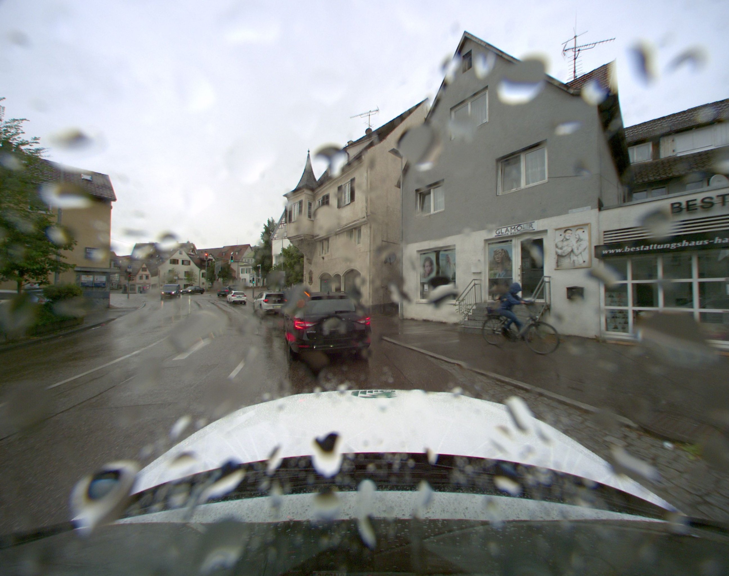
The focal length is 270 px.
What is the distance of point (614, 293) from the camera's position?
742cm

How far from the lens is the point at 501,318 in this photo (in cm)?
680

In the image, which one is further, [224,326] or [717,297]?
[224,326]

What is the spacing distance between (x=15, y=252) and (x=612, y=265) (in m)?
17.7

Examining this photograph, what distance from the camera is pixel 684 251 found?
6237mm

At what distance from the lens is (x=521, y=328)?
6388mm

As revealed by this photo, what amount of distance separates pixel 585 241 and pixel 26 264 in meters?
17.2

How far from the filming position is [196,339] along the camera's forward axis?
8.96 m

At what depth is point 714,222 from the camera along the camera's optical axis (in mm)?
6252

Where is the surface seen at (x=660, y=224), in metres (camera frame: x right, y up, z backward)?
(7.35, 1.54, -6.88)

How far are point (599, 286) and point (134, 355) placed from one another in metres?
12.4

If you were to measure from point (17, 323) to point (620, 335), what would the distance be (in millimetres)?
17654

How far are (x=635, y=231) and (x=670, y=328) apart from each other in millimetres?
2587

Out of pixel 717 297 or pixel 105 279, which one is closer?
pixel 717 297

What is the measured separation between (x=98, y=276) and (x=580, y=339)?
3023 cm

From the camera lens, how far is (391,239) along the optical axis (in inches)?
665

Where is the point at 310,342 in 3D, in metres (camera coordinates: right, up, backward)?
(-1.11, -1.03, -5.09)

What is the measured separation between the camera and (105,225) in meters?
21.5

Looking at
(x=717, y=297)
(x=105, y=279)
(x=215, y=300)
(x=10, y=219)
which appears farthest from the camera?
(x=215, y=300)

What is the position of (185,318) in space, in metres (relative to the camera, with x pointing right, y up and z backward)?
(-10.84, -1.85, -16.09)

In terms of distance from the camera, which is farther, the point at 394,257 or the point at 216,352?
the point at 394,257

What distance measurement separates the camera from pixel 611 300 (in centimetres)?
740

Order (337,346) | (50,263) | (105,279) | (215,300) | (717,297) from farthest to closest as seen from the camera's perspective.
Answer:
(215,300) > (105,279) > (50,263) > (717,297) > (337,346)
